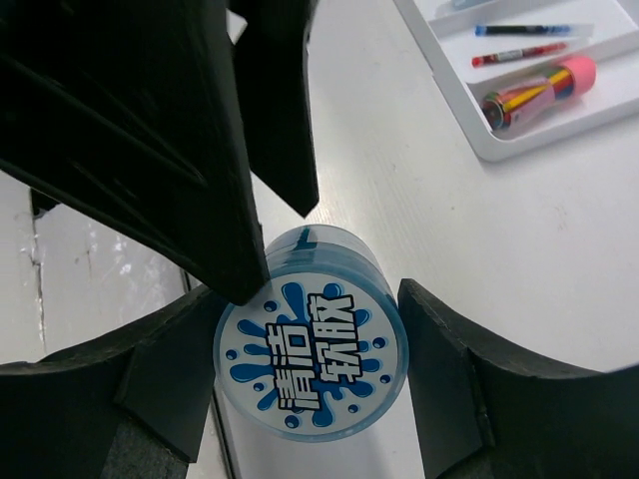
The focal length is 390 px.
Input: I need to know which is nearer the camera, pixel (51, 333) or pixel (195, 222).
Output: pixel (195, 222)
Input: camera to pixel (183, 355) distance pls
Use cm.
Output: 10.1
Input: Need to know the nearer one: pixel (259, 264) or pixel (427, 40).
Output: pixel (259, 264)
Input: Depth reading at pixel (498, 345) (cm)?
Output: 8.4
